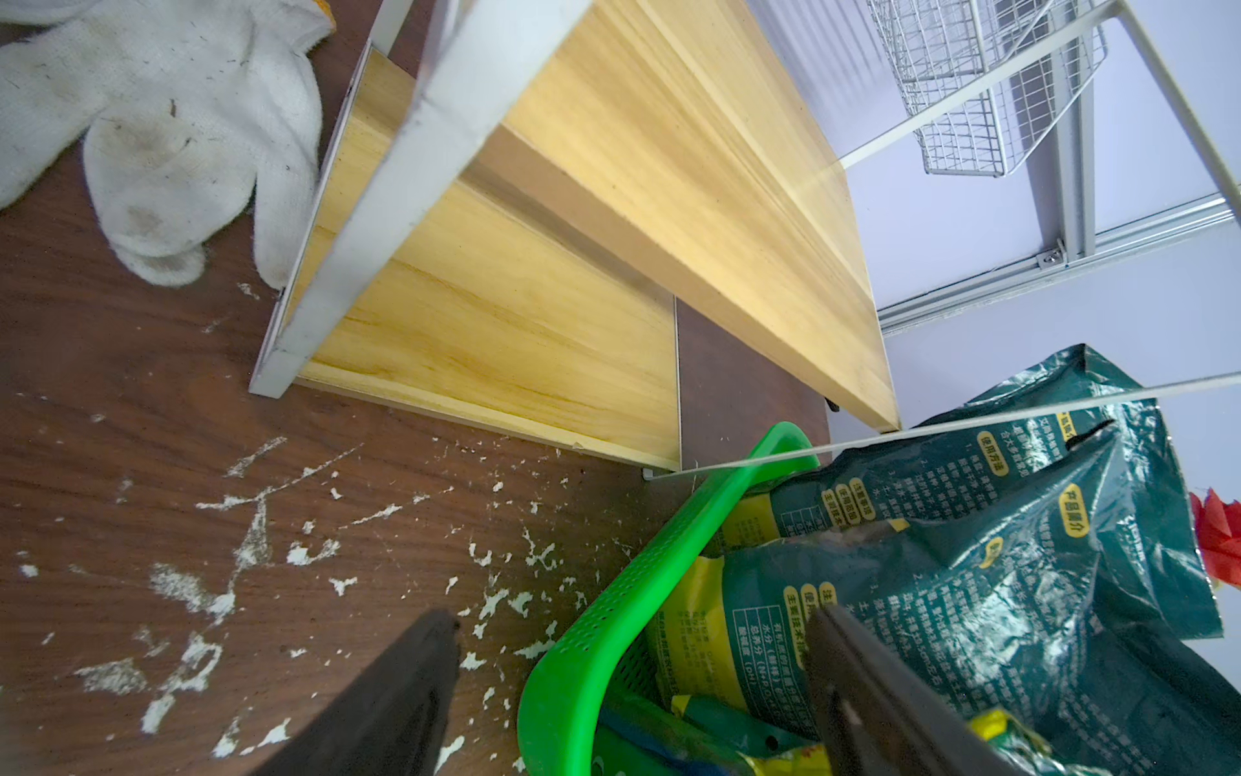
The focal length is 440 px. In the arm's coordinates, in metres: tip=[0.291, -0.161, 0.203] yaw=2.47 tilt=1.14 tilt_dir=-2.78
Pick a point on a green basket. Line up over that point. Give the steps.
Green basket: pixel (562, 699)
Spot straight below the gripper: (337, 611)
Gap right in the picture: about 0.075 m
Gap up in the picture: about -0.034 m
Picture right, in the arm's axes = (cos(yaw), sin(yaw)) = (cos(2.47), sin(2.47)) = (-0.783, 0.622)
Picture up, in the arm's axes = (-sin(yaw), cos(yaw)) = (-0.622, -0.783)
Move = gap right * picture right + gap up * picture up = 0.075 * (-0.783, 0.622) + (-0.034) * (-0.622, -0.783) = (-0.038, 0.073) m
Goal = tip + move = (0.291, -0.161) + (-0.038, 0.073) = (0.253, -0.088) m
Length of the move = sqrt((-0.038)^2 + 0.073^2) = 0.082 m
Already lined up (within 0.02 m)? 0.082 >= 0.02, so no
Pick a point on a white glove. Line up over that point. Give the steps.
White glove: pixel (187, 79)
Spot straight below the gripper: (337, 611)
Gap right in the picture: about -0.121 m
Gap up in the picture: about 0.212 m
Picture right, in the arm's axes = (cos(yaw), sin(yaw)) = (cos(2.47), sin(2.47)) = (-0.783, 0.622)
Picture up, in the arm's axes = (-sin(yaw), cos(yaw)) = (-0.622, -0.783)
Move = gap right * picture right + gap up * picture up = -0.121 * (-0.783, 0.622) + 0.212 * (-0.622, -0.783) = (-0.037, -0.241) m
Goal = tip + move = (0.291, -0.161) + (-0.037, -0.241) = (0.254, -0.402) m
Length of the move = sqrt((-0.037)^2 + (-0.241)^2) = 0.244 m
Already lined up (within 0.02 m)? 0.244 >= 0.02, so no
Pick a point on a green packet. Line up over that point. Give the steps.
Green packet: pixel (933, 478)
Spot straight below the gripper: (337, 611)
Gap right in the picture: about 0.245 m
Gap up in the picture: about 0.067 m
Picture right, in the arm's axes = (cos(yaw), sin(yaw)) = (cos(2.47), sin(2.47)) = (-0.783, 0.622)
Picture up, in the arm's axes = (-sin(yaw), cos(yaw)) = (-0.622, -0.783)
Move = gap right * picture right + gap up * picture up = 0.245 * (-0.783, 0.622) + 0.067 * (-0.622, -0.783) = (-0.234, 0.100) m
Goal = tip + move = (0.291, -0.161) + (-0.234, 0.100) = (0.057, -0.061) m
Length of the move = sqrt((-0.234)^2 + 0.100^2) = 0.254 m
Already lined up (within 0.02 m)? 0.254 >= 0.02, so no
